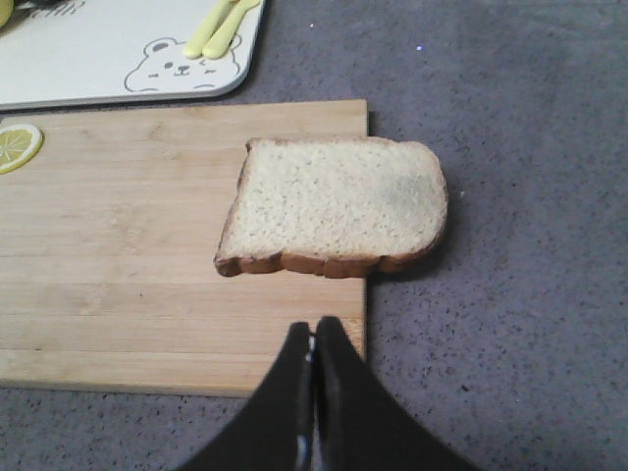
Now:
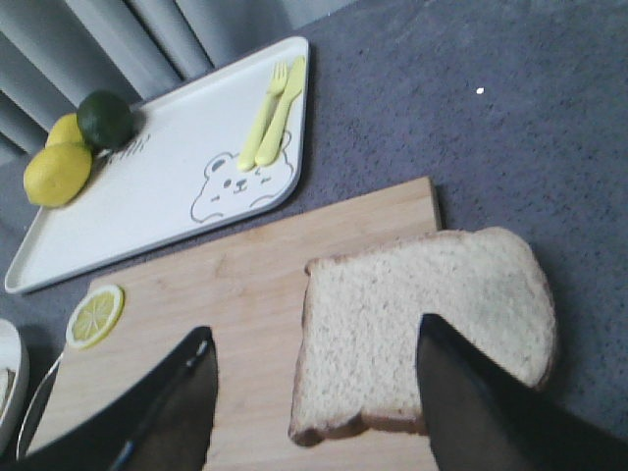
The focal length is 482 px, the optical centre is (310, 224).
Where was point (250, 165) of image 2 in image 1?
[196, 54]
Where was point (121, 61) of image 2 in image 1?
out of view
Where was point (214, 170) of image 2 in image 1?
[155, 50]
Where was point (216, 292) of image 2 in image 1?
[148, 152]
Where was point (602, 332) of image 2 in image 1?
[473, 233]
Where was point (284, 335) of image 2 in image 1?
[214, 196]
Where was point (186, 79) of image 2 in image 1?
out of view
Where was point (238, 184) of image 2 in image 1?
[180, 69]
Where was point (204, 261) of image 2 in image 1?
[138, 124]
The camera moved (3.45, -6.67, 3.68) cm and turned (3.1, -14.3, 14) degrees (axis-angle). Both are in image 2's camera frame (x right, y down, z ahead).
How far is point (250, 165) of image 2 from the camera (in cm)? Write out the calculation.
Match in image 1: (196, 54)
Lens distortion: small
Without the rotation = (196, 54) rotated by (-3.1, 14.3, -14) degrees = (286, 105)
Disparity in y = 105 - 165 = -60 px
Pixels from centre = 105 - 224 = -119 px
Depth = (focal length × move down - pixels from centre × move ahead) / disparity = (482 × (-6.67) - (-119) × 3.68) / (-60) = (-3214.94 - (-437.92)) / (-60) = -2777.02 / (-60) = 46.3 cm
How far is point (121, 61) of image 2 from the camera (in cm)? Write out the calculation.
Match in image 1: out of view, so can't triangulate
Depth ≈ 68.3 cm
